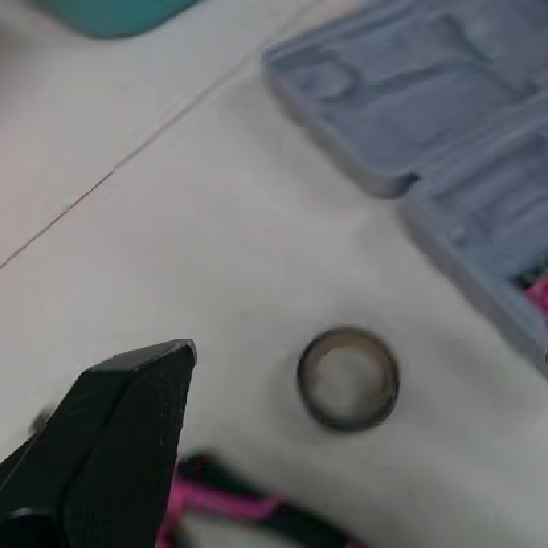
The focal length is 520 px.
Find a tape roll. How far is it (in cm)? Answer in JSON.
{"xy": [350, 379], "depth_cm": 22.0}
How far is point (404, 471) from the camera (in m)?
0.199
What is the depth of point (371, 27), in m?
0.328
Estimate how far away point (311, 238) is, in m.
0.261
